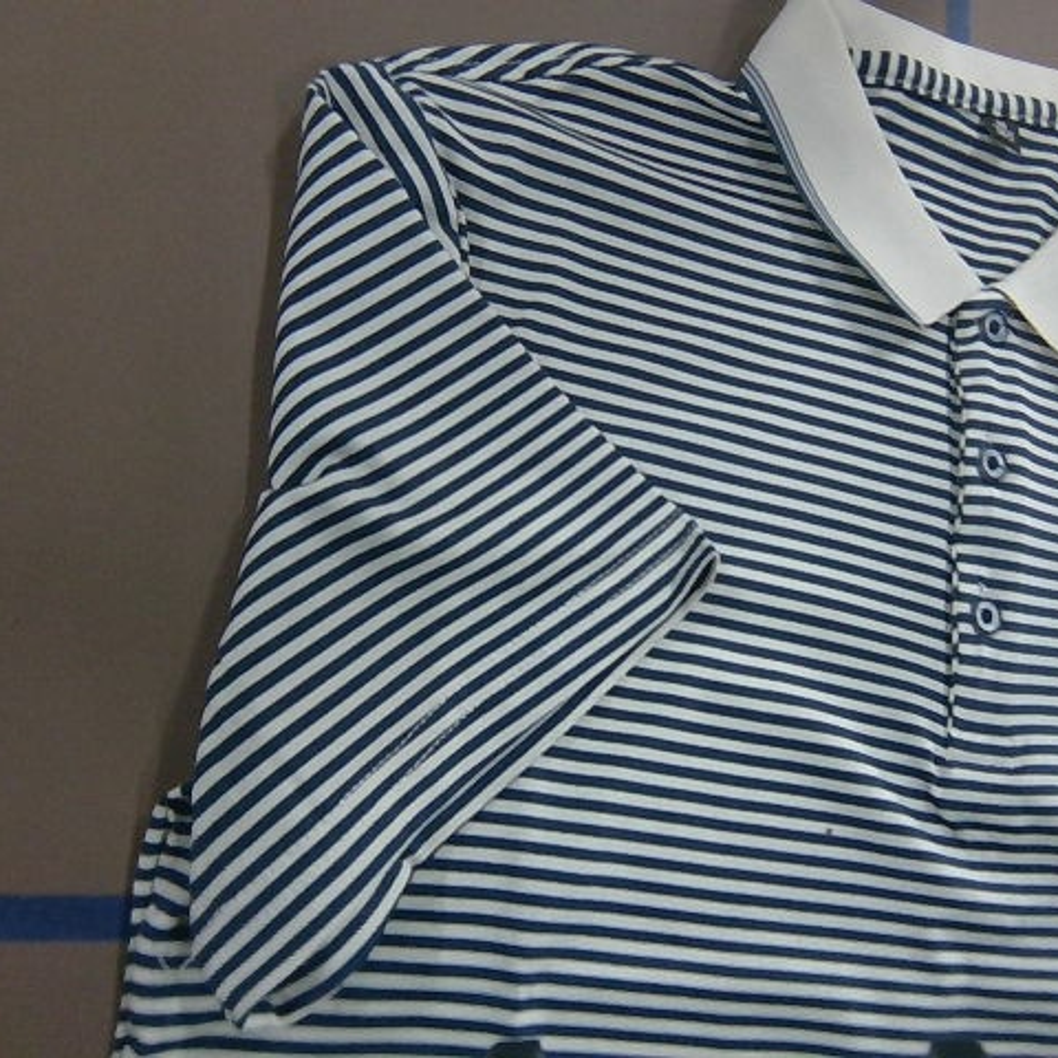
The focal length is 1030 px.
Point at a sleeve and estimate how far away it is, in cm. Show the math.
Location: (466, 563)
Opposite edges: (248, 535), (687, 610)
Span in pixels = sqrt((687 - 248)^2 + (610 - 535)^2) = 445 px
True span ≈ 11.6 cm
Distance = focal length * true span / span in pixels = 1030 * 11.6 / 445 = 26.8 cm
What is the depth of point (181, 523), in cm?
25.4
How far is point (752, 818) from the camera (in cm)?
28.5
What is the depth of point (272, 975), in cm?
22.5
